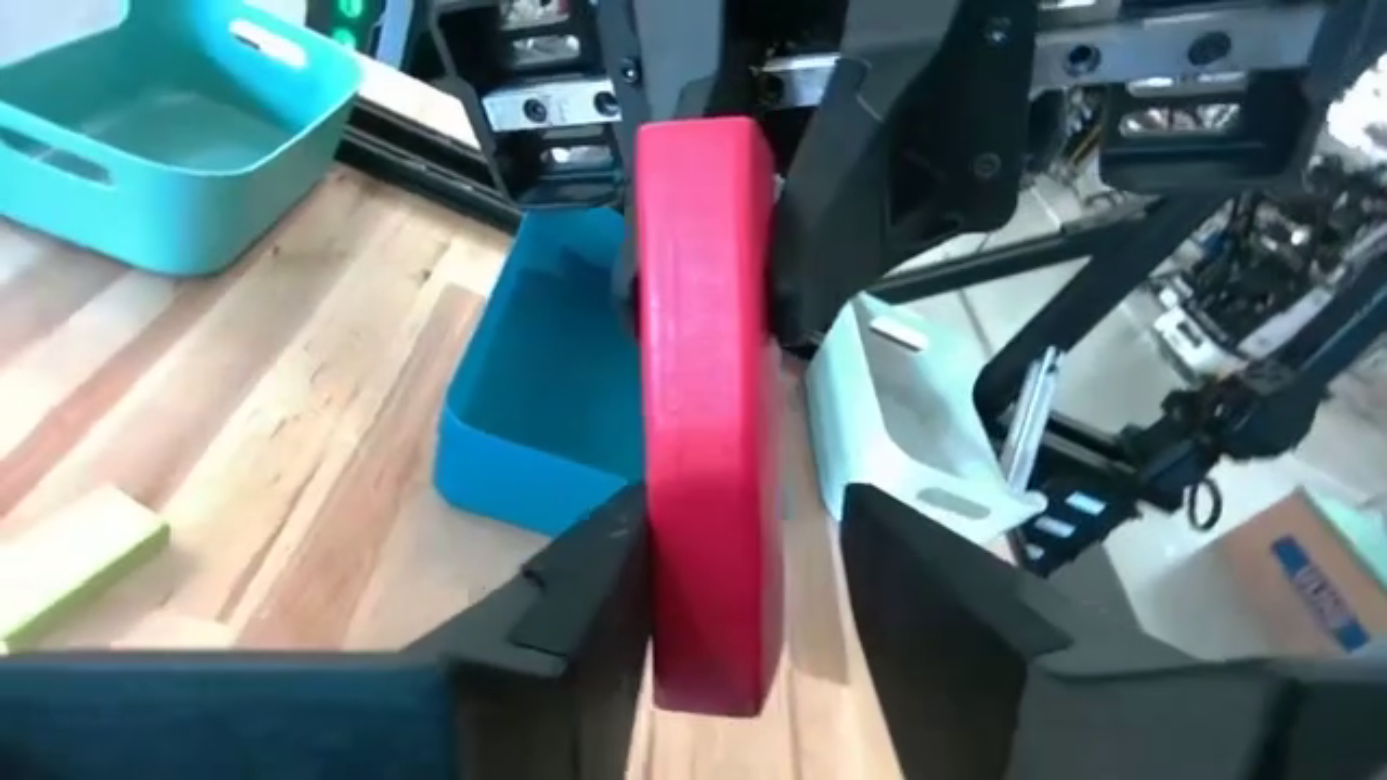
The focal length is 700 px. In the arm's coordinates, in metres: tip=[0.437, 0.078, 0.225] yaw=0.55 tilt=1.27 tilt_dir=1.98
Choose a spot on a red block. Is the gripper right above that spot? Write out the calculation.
Red block: pixel (705, 174)
Going straight down, the gripper lands: below the image
Offset right in the image ≈ -0.029 m
Offset up in the image ≈ 0.016 m
Image right, in the arm's axes = (cos(yaw), sin(yaw)) = (cos(0.55), sin(0.55)) = (0.853, 0.523)
Image up, in the arm's axes = (-sin(yaw), cos(yaw)) = (-0.523, 0.853)
Move = offset right * image right + offset up * image up = -0.029 * (0.853, 0.523) + 0.016 * (-0.523, 0.853) = (-0.033, -0.002) m
Goal = tip + move = (0.437, 0.078) + (-0.033, -0.002) = (0.404, 0.076) m
Distance to move = sqrt((-0.033)^2 + (-0.002)^2) = 0.033 m
Lined up (within 0.02 m)? 0.033 >= 0.02, so no
